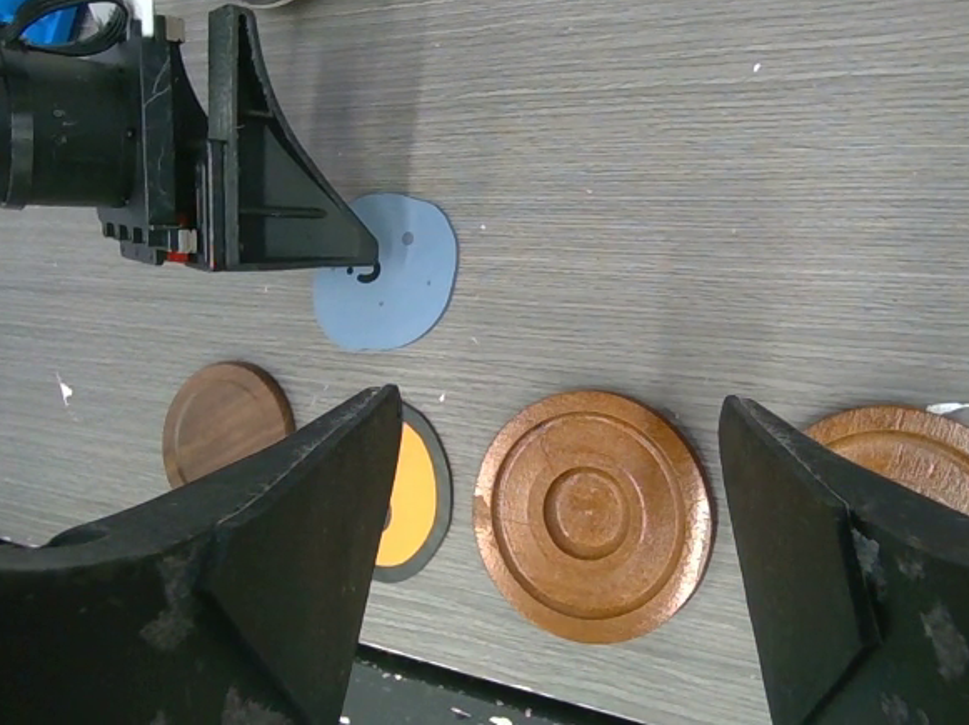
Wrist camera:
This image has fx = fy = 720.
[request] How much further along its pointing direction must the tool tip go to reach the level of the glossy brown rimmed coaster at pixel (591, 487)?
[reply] 66 mm ahead.
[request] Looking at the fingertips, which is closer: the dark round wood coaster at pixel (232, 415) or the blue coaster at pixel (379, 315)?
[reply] The blue coaster — that one's closer.
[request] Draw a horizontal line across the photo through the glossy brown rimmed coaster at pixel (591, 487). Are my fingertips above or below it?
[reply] The fingertips appear above the glossy brown rimmed coaster at pixel (591, 487) in the photo.
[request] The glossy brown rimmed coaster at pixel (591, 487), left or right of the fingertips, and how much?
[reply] It comes to 13 mm to the right.
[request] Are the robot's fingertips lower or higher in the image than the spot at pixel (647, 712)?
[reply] In the image, the robot's fingertips appear higher than the spot at pixel (647, 712).
